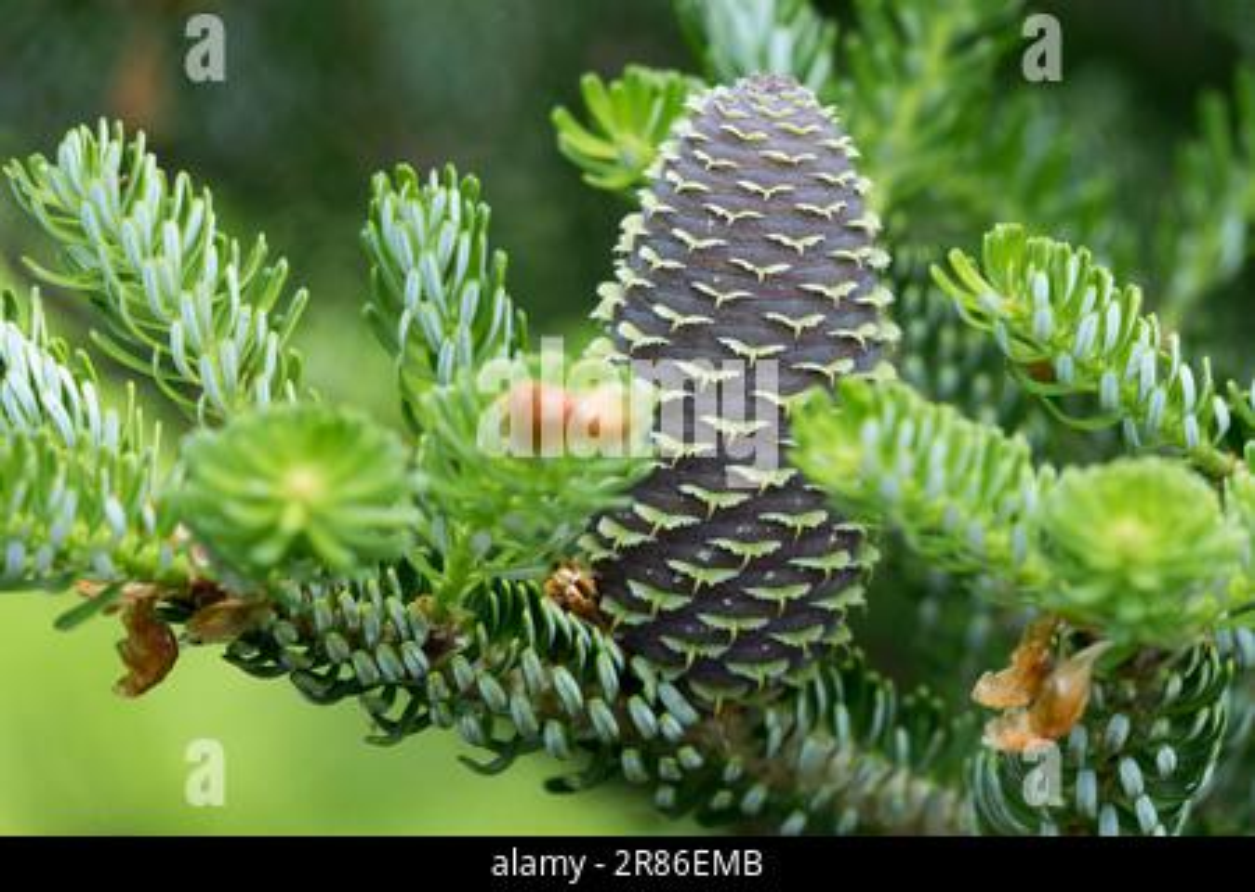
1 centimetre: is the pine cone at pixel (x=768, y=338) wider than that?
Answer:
Yes
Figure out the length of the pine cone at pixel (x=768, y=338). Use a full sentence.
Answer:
The true length of the pine cone at pixel (x=768, y=338), not its pixel size, is 6 centimetres.
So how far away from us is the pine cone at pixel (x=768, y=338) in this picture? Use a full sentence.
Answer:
In this image, the depth of the pine cone at pixel (x=768, y=338) is roughly 26 centimetres.
